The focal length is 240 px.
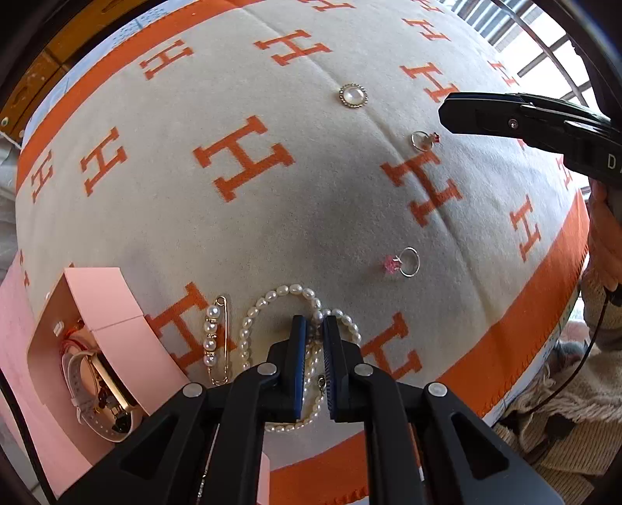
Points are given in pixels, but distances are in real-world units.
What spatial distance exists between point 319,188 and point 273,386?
10.3cm

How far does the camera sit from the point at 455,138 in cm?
13.9

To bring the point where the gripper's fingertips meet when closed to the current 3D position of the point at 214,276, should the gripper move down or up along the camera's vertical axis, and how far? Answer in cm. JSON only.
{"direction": "up", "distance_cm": 2.8}

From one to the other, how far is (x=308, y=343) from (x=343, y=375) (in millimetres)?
52

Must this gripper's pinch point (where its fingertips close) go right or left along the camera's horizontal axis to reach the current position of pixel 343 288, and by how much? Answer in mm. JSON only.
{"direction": "right", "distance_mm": 19}

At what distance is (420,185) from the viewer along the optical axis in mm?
135

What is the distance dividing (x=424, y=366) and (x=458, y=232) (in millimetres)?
92

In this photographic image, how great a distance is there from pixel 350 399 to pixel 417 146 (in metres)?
0.152

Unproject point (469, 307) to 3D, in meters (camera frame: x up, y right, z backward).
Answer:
(-0.030, 0.110, -0.137)

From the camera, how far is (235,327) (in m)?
0.125

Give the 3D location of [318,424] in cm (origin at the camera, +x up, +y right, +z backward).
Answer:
(-10.2, 0.6, -12.8)

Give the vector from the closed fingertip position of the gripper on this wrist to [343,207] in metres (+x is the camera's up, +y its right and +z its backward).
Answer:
(0.066, 0.019, 0.000)

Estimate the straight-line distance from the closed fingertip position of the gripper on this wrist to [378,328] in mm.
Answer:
40

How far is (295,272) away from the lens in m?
0.128

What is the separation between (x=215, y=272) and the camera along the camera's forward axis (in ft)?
0.409

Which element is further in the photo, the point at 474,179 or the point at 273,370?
the point at 474,179

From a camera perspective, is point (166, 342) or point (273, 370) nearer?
point (273, 370)

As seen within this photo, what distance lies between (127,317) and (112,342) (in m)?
0.025

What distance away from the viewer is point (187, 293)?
123 mm

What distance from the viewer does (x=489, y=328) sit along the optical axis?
5.47 inches

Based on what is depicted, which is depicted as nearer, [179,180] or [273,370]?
[273,370]

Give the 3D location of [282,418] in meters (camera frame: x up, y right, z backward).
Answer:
(-0.048, -0.009, -0.063)

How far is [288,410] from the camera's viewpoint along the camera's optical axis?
2.48 inches

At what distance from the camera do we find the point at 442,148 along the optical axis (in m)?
0.137
